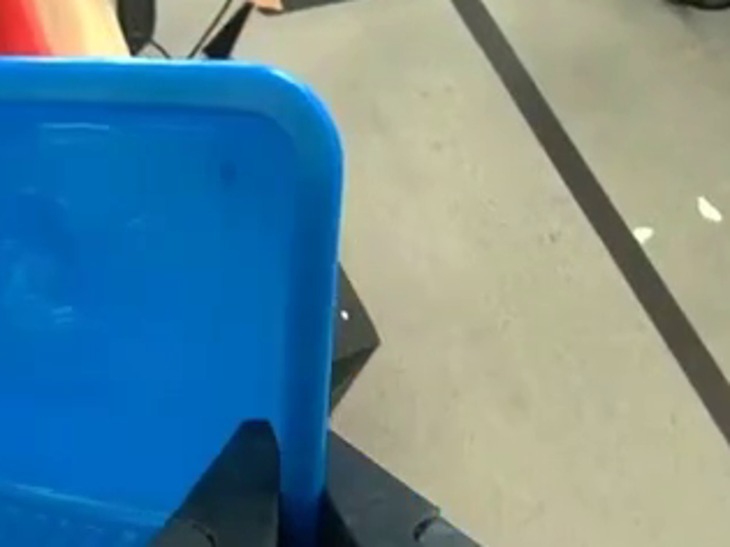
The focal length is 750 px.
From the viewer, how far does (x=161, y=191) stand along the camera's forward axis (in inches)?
5.59

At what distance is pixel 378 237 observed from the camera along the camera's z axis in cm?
144.9

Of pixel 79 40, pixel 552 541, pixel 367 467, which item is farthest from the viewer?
pixel 552 541

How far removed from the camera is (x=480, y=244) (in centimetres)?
149.5

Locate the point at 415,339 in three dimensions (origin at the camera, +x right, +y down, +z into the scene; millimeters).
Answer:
(84, 118, 1361)

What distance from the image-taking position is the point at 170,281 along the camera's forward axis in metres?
0.147

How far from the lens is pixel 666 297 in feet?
5.035

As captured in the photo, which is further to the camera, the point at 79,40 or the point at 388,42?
the point at 388,42

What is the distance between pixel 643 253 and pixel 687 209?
0.160 meters

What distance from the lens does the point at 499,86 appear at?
170.7 centimetres

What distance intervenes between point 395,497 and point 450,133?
1.573 meters

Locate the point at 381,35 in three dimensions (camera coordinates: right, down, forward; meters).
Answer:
(0.026, -0.515, 1.705)

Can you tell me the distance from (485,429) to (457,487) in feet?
0.382

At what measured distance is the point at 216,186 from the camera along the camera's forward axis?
141 millimetres

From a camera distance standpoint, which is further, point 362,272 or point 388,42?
point 388,42

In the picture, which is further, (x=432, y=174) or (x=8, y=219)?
(x=432, y=174)

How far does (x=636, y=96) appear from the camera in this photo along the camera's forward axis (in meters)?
1.783

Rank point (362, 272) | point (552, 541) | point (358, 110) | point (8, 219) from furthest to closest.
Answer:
point (358, 110)
point (362, 272)
point (552, 541)
point (8, 219)

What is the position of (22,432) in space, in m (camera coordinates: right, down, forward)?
(-0.079, 0.036, 0.160)

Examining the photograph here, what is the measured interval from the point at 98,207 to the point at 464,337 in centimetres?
126.9

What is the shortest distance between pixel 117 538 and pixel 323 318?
0.353 ft

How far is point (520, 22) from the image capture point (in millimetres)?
1823

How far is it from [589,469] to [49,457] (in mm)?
1276
